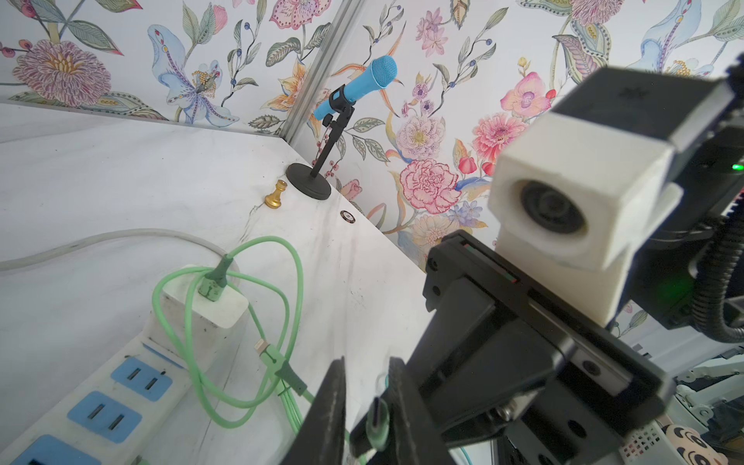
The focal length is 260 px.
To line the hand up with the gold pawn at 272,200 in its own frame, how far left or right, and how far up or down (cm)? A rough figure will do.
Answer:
To center the gold pawn at 272,200 on the tool axis, the gripper moves 17 centimeters to the left and 8 centimeters down.
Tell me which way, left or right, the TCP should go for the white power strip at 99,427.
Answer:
Left!
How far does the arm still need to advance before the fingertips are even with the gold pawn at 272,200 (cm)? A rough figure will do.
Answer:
36 centimeters forward.
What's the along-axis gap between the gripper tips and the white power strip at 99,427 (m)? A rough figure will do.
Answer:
Still 0.02 meters.
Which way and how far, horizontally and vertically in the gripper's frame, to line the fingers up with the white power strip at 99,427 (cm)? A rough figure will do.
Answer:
Move 16 centimeters to the left and 8 centimeters down.
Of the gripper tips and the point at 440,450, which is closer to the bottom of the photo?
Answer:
The point at 440,450 is nearer the bottom of the photo than the gripper tips.
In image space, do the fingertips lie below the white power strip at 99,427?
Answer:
No.
